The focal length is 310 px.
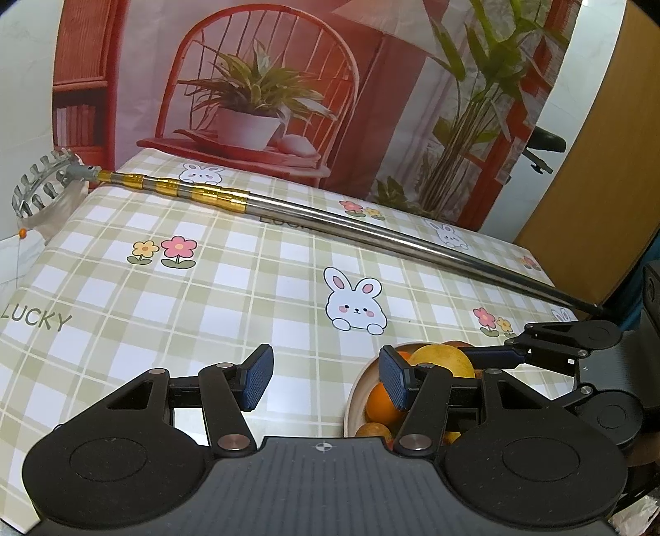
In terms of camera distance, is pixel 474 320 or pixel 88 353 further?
pixel 474 320

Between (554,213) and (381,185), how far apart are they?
44.9 centimetres

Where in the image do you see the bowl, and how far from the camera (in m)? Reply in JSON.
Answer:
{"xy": [351, 406], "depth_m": 0.214}

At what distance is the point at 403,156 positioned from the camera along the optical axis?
66.9 centimetres

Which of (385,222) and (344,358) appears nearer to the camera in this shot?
(344,358)

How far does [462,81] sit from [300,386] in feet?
2.278

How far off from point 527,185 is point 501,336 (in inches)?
35.25

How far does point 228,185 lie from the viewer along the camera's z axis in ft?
1.429

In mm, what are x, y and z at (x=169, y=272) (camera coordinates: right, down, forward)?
(-153, -2, 276)

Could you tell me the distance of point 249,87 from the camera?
52.2 cm

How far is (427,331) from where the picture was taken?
333mm

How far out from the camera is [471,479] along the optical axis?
0.044 metres

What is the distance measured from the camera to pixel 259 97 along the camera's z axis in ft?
1.775

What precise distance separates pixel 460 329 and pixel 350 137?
0.477 metres

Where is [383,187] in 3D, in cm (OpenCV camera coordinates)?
(14.3, -21.4, 72.5)

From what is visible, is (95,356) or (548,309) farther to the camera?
(548,309)

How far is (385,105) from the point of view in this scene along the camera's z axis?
1.909ft

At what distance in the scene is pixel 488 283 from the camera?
1.480ft
